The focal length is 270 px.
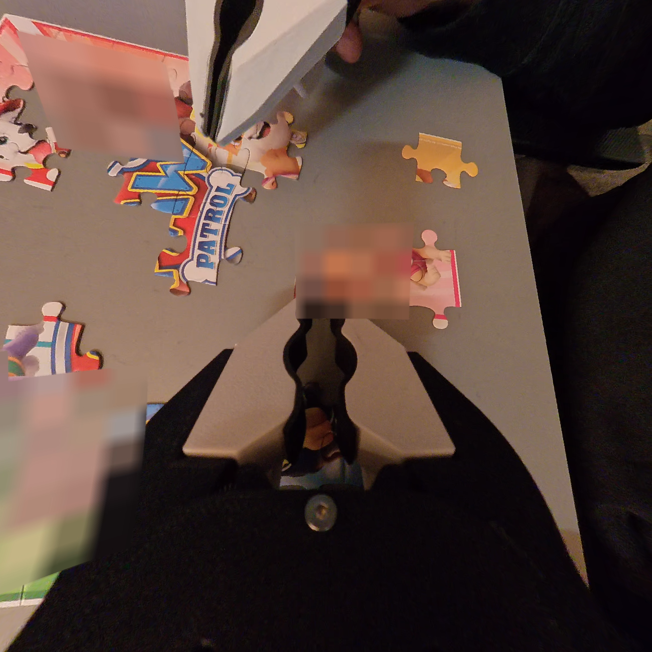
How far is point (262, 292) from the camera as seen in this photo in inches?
6.06

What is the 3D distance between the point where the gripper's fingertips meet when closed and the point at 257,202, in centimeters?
7.4

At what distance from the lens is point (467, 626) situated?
0.038 m

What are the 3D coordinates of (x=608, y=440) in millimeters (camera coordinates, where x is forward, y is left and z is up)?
(156, -161, -65)

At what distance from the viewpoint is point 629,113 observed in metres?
0.227

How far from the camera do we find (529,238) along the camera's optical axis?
250 mm

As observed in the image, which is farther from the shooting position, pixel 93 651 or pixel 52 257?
pixel 52 257

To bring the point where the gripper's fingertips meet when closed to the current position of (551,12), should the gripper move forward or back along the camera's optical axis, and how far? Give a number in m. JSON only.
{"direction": "forward", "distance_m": 0.036}

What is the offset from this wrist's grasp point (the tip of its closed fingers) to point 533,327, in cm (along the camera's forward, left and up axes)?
(1.6, -12.8, -1.5)

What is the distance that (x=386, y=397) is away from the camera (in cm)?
7.8

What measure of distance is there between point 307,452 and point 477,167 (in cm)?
21.6

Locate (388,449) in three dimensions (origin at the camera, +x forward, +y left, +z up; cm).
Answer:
(6.5, -1.5, -2.9)

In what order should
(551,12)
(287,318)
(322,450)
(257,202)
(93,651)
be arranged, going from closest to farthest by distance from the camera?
(93,651), (287,318), (322,450), (257,202), (551,12)

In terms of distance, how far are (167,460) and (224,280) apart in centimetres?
10.9

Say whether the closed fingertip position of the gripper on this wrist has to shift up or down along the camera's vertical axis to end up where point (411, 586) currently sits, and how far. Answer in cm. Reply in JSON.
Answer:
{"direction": "down", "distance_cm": 5.4}

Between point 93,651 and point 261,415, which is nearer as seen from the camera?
point 93,651

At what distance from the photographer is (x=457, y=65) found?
212mm

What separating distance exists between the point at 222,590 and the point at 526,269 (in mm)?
214

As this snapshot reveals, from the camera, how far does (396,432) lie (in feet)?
0.226

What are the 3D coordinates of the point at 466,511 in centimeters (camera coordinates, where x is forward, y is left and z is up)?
(5.4, -2.7, -3.6)

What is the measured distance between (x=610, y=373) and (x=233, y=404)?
0.674ft

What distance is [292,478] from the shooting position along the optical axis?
13.3 cm

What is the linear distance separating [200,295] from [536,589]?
15.7 cm

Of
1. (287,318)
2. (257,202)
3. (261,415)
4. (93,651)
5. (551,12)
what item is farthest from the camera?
(551,12)

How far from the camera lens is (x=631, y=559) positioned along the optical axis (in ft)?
0.514

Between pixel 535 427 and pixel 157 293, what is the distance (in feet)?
0.725

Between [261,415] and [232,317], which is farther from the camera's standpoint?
[232,317]
